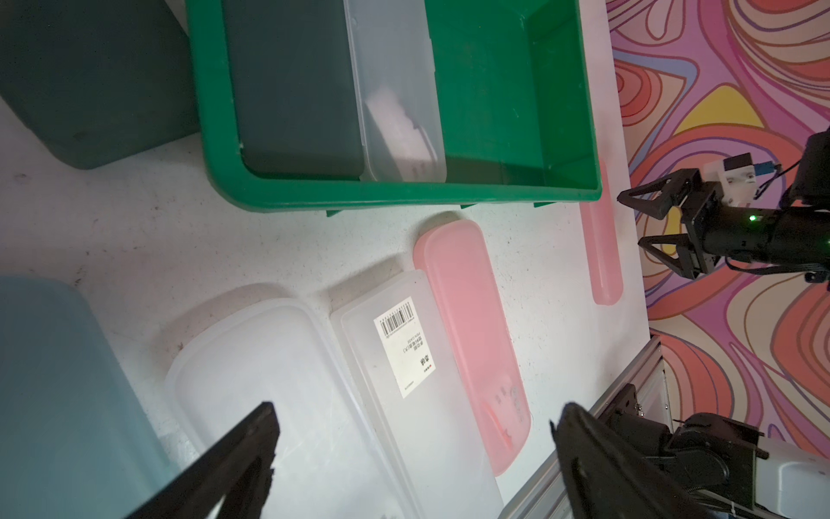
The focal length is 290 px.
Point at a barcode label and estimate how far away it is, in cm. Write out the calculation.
Position in the image: (402, 314)
Opposite edges: (382, 329), (411, 307)
Apparent span = √((411 − 382)² + (329 − 307)²) = 36 px
Physical span ≈ 2.5 cm
Depth = focal length × physical span ÷ apparent span = 290 × 2.5 ÷ 36 = 20.1 cm
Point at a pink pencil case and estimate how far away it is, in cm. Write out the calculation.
Position in the image: (451, 254)
Opposite edges: (439, 226), (523, 445)
Apparent span = √((523 − 439)² + (445 − 226)²) = 235 px
Physical span ≈ 21.3 cm
Depth = focal length × physical span ÷ apparent span = 290 × 21.3 ÷ 235 = 26.3 cm
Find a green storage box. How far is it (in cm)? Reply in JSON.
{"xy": [511, 78], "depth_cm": 34.1}
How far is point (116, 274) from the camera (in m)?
0.133
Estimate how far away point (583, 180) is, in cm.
33.9
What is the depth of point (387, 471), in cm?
19.2
